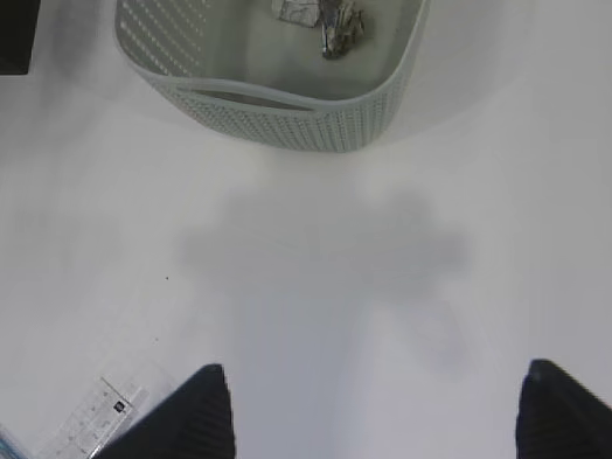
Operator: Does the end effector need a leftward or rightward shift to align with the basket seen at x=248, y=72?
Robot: left
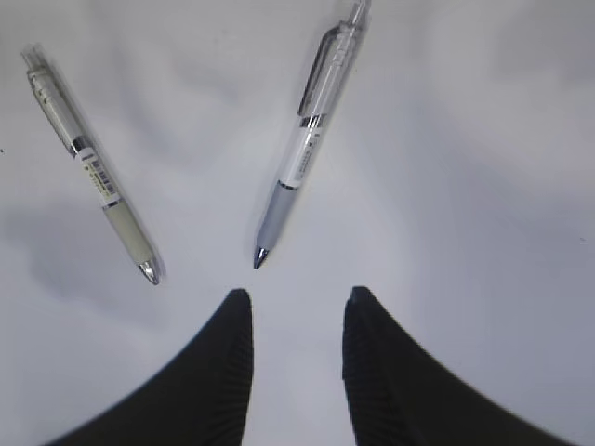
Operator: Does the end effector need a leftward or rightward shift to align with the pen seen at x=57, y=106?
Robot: left
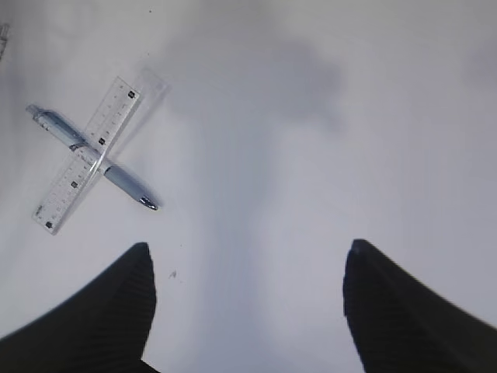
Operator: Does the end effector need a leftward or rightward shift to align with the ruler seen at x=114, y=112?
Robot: left
